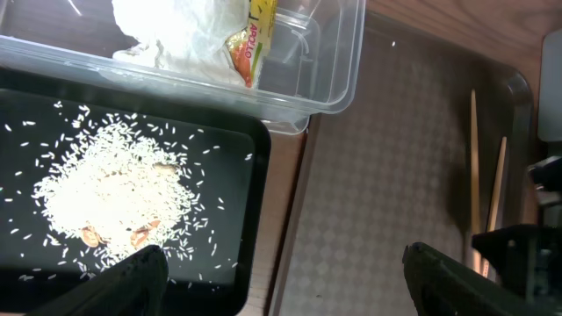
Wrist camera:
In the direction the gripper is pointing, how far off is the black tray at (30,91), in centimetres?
19.3 centimetres.

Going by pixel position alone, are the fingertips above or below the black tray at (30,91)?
Below.

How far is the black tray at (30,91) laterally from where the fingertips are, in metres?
0.236 metres to the left.

